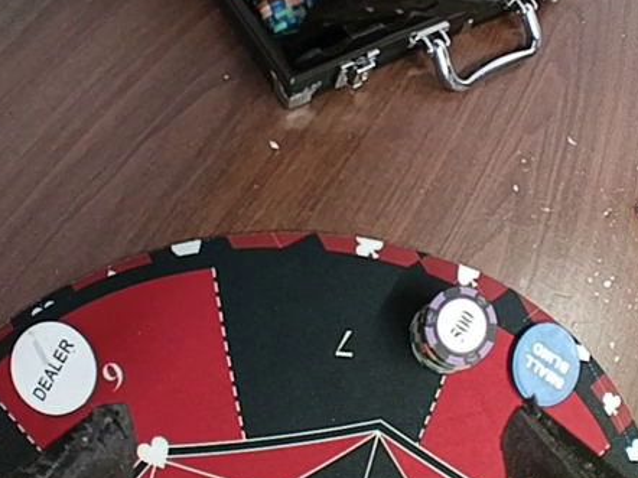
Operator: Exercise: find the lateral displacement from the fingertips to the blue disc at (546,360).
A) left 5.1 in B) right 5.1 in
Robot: B
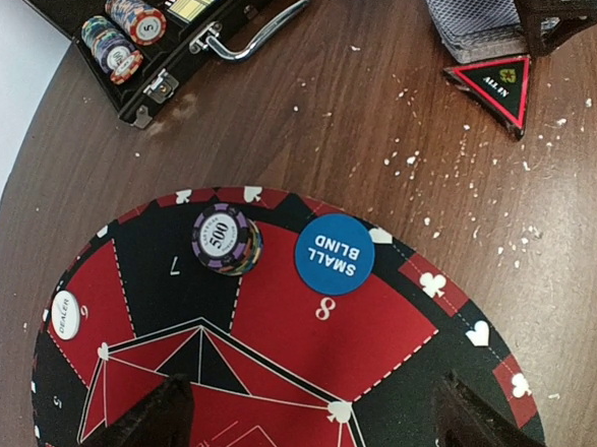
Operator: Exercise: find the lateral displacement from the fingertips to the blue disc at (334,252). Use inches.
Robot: right 0.5 in
